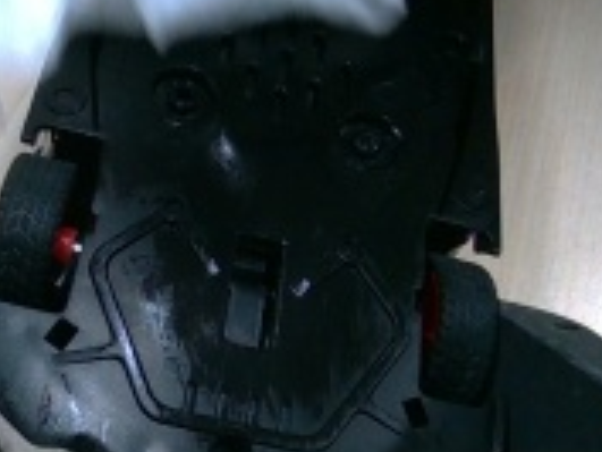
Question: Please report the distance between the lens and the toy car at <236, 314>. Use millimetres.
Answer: 82

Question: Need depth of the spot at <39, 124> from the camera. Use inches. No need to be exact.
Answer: 3

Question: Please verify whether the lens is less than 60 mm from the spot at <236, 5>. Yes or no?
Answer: No.

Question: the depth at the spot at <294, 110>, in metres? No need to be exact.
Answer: 0.09

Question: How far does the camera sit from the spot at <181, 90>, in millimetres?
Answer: 92

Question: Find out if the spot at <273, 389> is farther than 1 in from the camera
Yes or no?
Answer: Yes.

